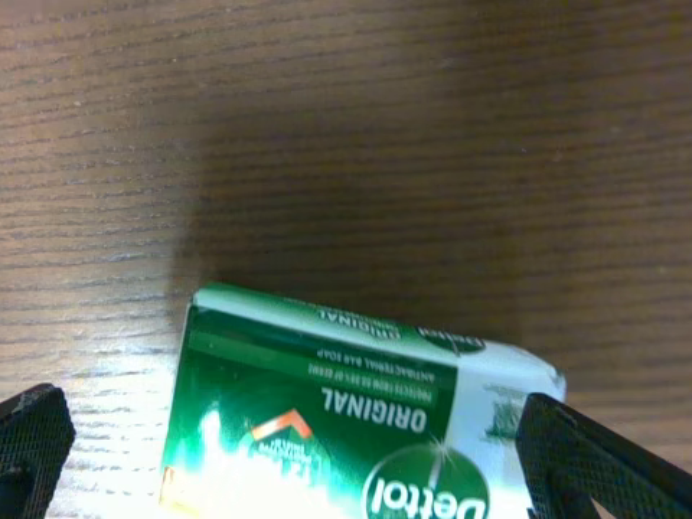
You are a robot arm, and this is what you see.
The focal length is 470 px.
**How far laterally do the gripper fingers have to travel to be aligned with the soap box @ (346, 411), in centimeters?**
1.3 centimeters right

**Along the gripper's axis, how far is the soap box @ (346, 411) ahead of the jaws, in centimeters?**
0.6 centimeters

